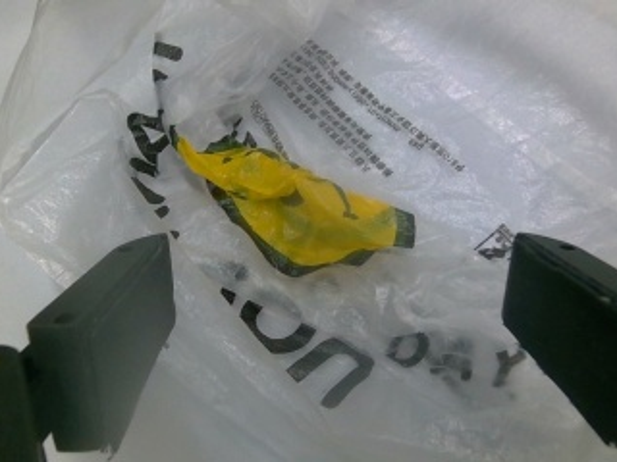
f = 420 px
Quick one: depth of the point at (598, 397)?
7.7 centimeters

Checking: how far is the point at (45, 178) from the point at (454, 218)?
17.7 centimeters

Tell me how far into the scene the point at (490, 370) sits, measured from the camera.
12.8 centimeters

